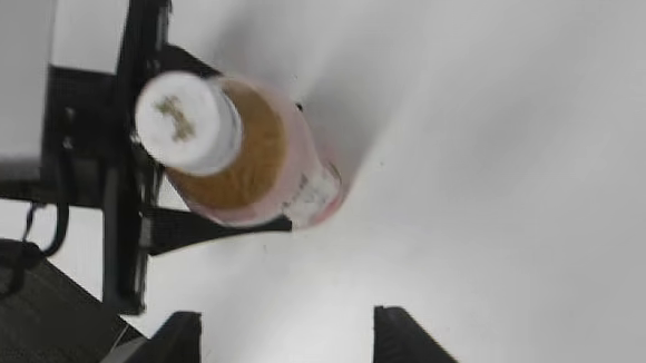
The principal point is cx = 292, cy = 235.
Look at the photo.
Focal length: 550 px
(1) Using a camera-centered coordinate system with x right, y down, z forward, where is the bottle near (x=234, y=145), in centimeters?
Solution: (-2.1, -3.2, 19.6)
